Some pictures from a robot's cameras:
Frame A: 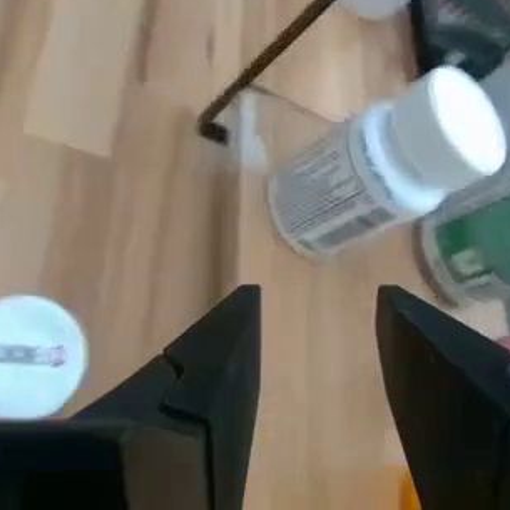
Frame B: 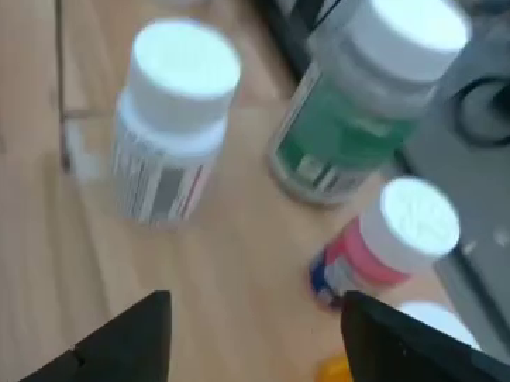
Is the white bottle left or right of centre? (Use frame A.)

right

